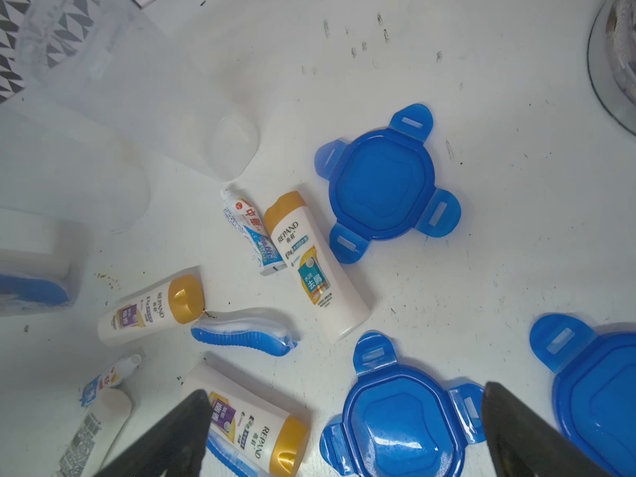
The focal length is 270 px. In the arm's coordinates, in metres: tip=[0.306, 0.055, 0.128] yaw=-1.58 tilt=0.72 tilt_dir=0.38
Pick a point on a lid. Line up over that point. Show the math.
Lid: at (403, 429)
Where the gripper would land: (378, 350)
Error right in the image ≈ 0.016 m
Error up in the image ≈ -0.046 m
Image right, in the arm's axes = (cos(yaw), sin(yaw)) = (cos(-1.58), sin(-1.58)) = (-0.009, -1.000)
Image up, in the arm's axes = (-sin(yaw), cos(yaw)) = (1.000, -0.009)
Move = error right × image right + error up × image up = 0.016 × (-0.009, -1.000) + (-0.046) × (1.000, -0.009) = (-0.046, -0.016) m
Target = tip + move = (0.306, 0.055) + (-0.046, -0.016) = (0.260, 0.039) m
Distance to move = √((-0.046)² + (-0.016)²) = 0.049 m
Lined up before the move (within 0.02 m)? 0.049 ≥ 0.02, so no
